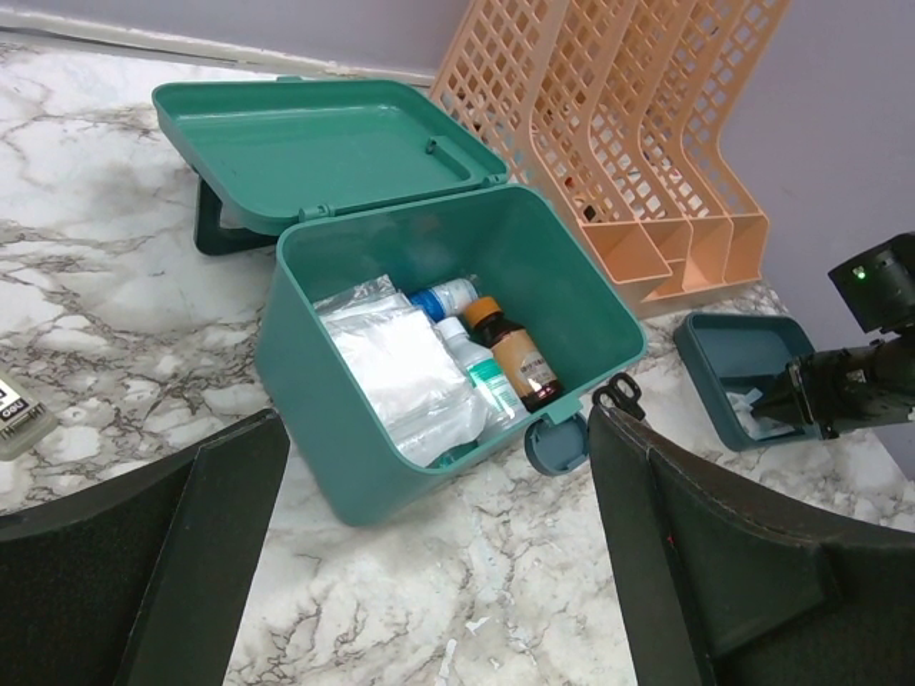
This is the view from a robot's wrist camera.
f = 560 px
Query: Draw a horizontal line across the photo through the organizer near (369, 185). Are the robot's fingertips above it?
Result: No.
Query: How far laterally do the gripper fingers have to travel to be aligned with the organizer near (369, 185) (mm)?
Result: Left by 57mm.
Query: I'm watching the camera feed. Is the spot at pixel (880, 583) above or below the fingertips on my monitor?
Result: Below.
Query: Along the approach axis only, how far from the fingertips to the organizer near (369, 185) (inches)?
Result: About 10.6in.
